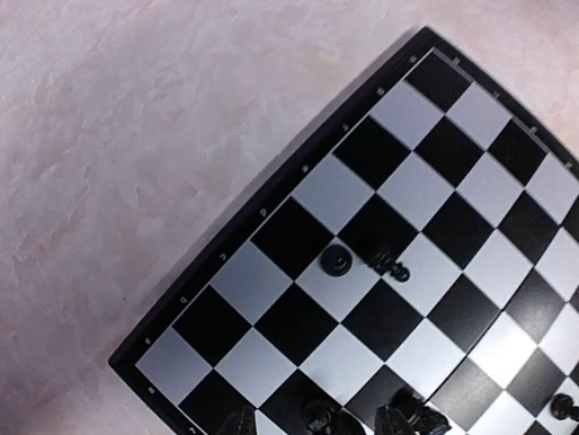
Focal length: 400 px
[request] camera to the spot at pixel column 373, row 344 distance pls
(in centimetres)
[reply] 19.3 centimetres
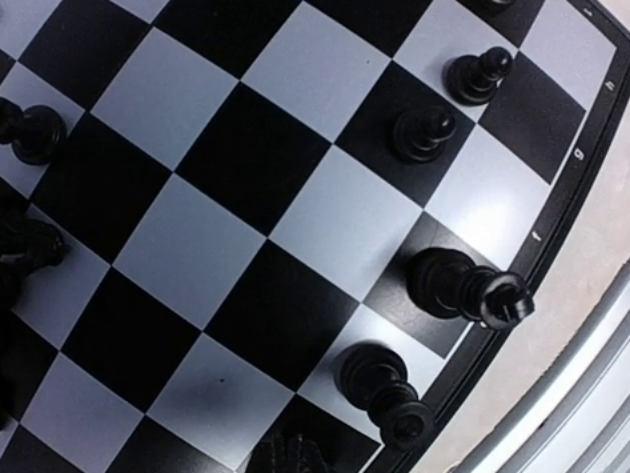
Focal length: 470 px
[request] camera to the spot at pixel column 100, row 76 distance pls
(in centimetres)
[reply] 12.1 centimetres
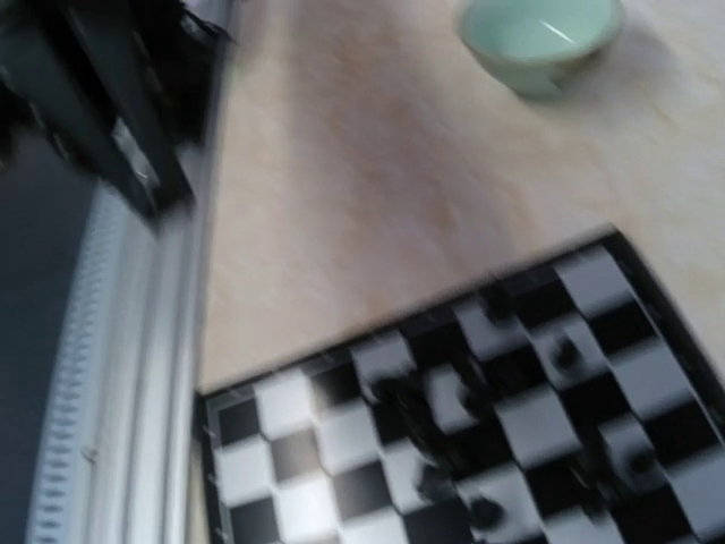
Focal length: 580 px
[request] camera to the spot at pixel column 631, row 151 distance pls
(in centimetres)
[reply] 37.3 centimetres
